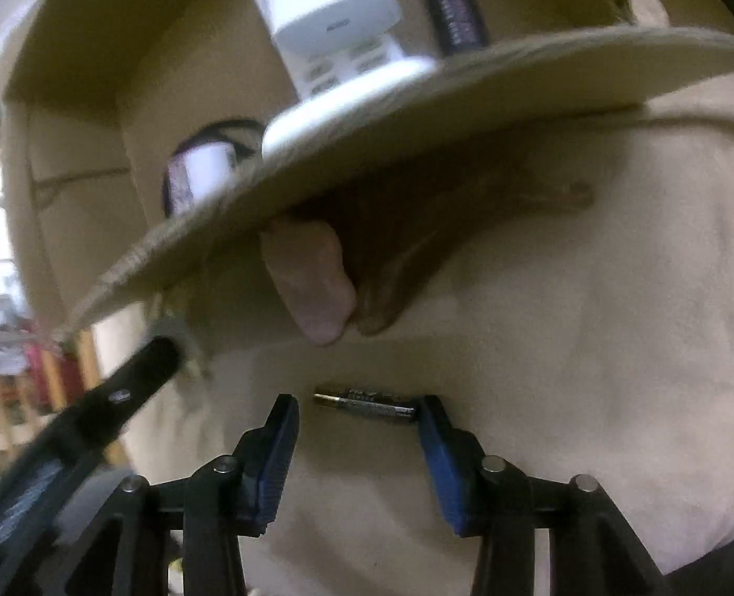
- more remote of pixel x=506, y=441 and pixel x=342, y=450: pixel x=342, y=450
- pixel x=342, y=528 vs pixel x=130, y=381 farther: pixel x=342, y=528
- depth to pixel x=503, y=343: 10 cm
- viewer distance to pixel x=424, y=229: 11 cm
